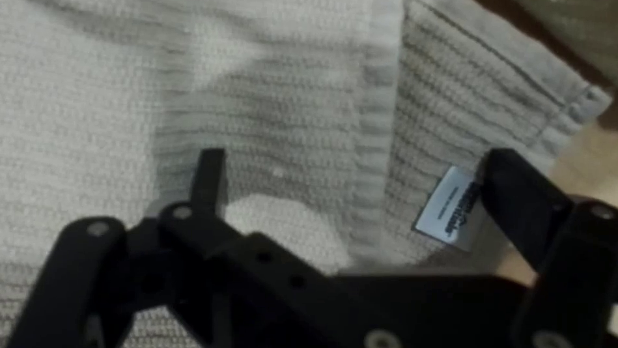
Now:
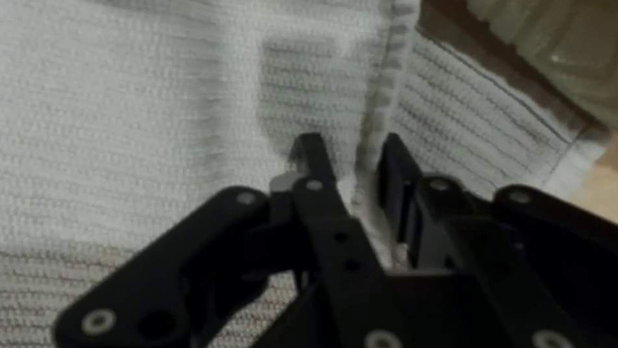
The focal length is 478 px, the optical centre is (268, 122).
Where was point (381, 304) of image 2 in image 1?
on the gripper
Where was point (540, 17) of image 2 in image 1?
out of view
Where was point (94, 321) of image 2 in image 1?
on the gripper
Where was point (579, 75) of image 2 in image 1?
[581, 17]
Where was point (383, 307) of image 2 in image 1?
on the gripper
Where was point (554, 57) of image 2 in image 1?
out of view
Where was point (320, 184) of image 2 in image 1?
on the gripper
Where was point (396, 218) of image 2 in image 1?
on the gripper
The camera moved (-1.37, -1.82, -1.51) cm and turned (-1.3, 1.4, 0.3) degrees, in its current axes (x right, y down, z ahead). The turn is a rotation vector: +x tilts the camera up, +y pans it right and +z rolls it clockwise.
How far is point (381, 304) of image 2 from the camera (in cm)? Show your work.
In image 1: it moves with the camera, so can't triangulate
Depth by eye ≈ 7.7 cm
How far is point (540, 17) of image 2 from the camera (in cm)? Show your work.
In image 1: out of view, so can't triangulate
Depth by eye ≈ 14.2 cm
